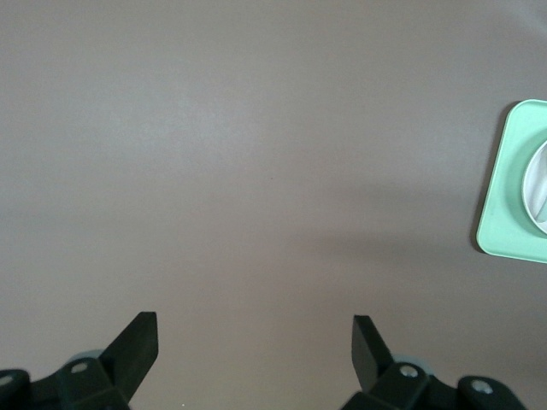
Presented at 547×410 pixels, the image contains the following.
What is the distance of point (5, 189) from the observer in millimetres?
599

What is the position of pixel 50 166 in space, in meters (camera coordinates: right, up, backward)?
(-0.405, 0.075, -0.590)

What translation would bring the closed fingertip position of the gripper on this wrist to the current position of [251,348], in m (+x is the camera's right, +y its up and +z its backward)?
(-0.036, -0.203, -0.464)

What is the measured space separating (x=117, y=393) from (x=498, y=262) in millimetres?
668

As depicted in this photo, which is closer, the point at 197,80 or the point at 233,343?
the point at 197,80

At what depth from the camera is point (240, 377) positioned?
638 mm

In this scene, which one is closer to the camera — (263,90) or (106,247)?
(263,90)

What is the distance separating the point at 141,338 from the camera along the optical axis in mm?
133

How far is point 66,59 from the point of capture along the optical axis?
0.562 m

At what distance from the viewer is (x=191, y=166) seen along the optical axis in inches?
22.90

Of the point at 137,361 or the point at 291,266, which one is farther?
the point at 291,266

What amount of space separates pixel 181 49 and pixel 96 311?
50.5 centimetres

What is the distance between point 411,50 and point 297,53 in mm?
188

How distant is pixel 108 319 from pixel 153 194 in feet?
0.861

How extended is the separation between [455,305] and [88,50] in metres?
0.787

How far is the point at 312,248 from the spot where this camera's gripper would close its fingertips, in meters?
0.438

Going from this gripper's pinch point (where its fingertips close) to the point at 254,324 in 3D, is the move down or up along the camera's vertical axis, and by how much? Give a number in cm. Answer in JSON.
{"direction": "down", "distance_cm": 15.5}

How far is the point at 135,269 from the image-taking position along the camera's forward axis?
2.012ft

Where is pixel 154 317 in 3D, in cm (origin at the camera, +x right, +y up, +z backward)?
(-5.6, -5.0, -15.0)

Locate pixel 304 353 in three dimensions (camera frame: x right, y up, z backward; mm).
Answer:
(54, -274, -626)

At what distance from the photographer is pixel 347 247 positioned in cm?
59.3

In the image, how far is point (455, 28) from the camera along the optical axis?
0.534 meters

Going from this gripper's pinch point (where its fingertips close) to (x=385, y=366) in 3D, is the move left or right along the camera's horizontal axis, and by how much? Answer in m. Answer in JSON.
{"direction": "right", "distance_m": 0.048}

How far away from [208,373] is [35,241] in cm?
41.2

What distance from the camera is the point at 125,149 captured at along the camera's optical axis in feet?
1.906
